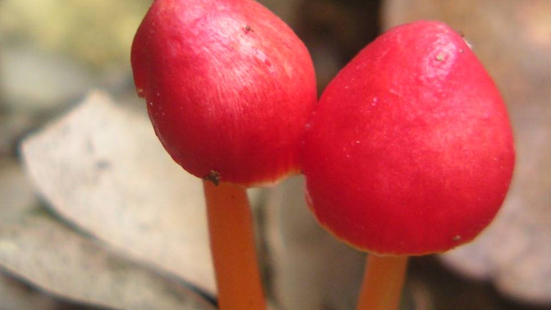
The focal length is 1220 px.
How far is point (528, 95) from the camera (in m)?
0.109
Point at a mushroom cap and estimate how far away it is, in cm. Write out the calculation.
Location: (408, 145)
Endpoints: (376, 252), (445, 25)
Size in the image = √((445 − 376)² + (252 − 25)²) = 237 px
Actual size ≈ 1.4 cm
Distance from the camera = focal length × actual size ÷ size in the image = 1220 × 1.4 ÷ 237 = 7.2 cm
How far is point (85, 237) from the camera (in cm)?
9.5
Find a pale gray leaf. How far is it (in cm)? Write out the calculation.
Location: (123, 186)
Endpoints: (51, 123), (215, 284)
Size in the image = √((215 − 51)² + (284 − 123)²) = 230 px
Actual size ≈ 1.8 cm
Distance from the camera = focal length × actual size ÷ size in the image = 1220 × 1.8 ÷ 230 = 9.5 cm
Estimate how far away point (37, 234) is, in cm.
9.3
